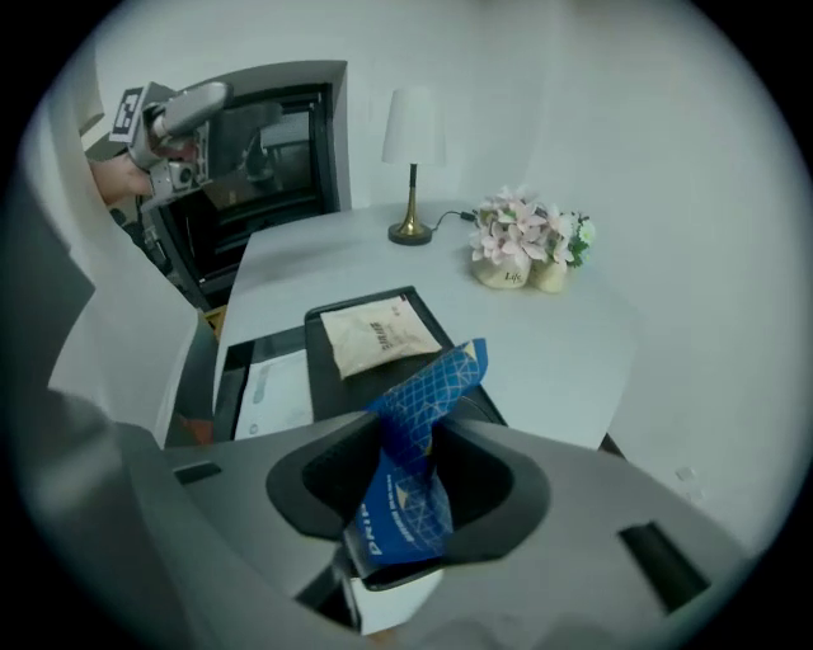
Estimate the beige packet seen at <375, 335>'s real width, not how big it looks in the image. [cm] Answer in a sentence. The beige packet seen at <375, 335> has a width of 9.4 centimetres.
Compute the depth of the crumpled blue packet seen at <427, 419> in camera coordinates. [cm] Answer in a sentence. The crumpled blue packet seen at <427, 419> appears at a camera distance of 9.2 centimetres.
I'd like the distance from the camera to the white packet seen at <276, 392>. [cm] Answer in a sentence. From where the picture was taken, the white packet seen at <276, 392> is about 18.0 centimetres away.
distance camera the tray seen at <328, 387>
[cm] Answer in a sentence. In camera coordinates, the tray seen at <328, 387> has a depth of 15.1 centimetres.
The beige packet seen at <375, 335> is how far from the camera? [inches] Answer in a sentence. From the lens, the beige packet seen at <375, 335> is about 7.1 inches away.
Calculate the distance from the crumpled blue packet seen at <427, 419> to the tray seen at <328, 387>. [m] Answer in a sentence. The segment joining the crumpled blue packet seen at <427, 419> and the tray seen at <328, 387> has a length of 0.098 metres.
